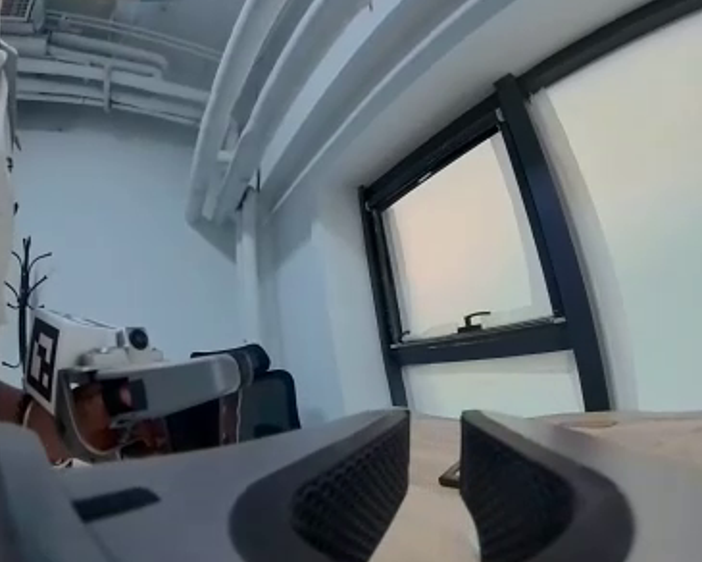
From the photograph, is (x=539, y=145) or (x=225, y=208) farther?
(x=225, y=208)

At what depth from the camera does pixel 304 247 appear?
157.6cm

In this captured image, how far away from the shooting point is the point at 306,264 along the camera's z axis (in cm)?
154.9

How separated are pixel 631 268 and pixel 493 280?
1.589ft

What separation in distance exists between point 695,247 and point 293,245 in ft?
5.83

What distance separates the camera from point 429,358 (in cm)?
120.9

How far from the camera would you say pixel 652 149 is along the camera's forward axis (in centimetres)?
49.0

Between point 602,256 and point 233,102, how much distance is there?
4.916 ft

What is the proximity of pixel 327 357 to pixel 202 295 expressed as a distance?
3.990 ft

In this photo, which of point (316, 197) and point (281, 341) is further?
point (281, 341)

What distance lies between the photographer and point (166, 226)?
6.683ft

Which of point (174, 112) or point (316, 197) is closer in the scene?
point (316, 197)

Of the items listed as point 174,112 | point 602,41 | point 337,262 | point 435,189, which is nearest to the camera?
point 602,41

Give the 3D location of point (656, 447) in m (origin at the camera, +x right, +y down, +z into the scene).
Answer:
(0.417, 0.256, 0.240)

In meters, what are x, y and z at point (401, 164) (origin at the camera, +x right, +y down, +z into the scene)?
(0.223, -0.558, 1.321)

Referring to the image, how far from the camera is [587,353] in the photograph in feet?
2.03

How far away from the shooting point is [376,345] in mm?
1395

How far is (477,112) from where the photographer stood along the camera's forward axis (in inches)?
36.90

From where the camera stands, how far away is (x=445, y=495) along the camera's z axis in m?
0.37

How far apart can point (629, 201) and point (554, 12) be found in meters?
0.61

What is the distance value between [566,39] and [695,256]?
0.79 meters

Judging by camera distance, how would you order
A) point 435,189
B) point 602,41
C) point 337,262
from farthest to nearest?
point 337,262, point 435,189, point 602,41

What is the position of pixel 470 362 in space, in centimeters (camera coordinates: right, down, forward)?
(45.7, 33.0, 106.0)
